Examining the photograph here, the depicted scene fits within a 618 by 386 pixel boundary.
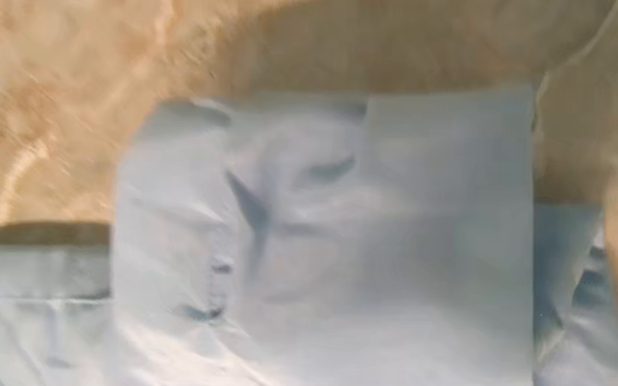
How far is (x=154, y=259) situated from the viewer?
16.7cm

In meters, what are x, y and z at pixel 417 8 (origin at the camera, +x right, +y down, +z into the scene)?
(0.043, -0.064, 0.197)

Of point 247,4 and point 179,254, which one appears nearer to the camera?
point 179,254

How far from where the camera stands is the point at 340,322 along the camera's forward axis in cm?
14.6

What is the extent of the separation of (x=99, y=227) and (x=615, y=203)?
0.700 feet

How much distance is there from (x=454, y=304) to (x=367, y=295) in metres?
0.025

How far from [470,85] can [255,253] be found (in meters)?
0.099

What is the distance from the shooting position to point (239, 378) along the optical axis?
15.7 cm

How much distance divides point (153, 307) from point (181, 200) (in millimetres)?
34

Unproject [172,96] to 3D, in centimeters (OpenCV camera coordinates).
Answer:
(-5.4, -3.6, 23.3)

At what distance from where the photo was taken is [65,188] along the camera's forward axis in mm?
250

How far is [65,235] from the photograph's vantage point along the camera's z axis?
0.249 m

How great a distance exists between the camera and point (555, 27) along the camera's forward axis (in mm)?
178

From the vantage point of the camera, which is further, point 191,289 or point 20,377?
point 20,377

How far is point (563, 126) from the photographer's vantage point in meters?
0.174

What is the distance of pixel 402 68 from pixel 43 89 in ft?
0.535

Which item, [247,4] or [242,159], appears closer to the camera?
[242,159]

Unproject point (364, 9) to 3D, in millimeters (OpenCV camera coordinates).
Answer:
(24, -65, 205)

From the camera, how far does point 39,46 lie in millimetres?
260

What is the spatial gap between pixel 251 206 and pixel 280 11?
0.307ft

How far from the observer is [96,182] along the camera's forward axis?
0.244 metres
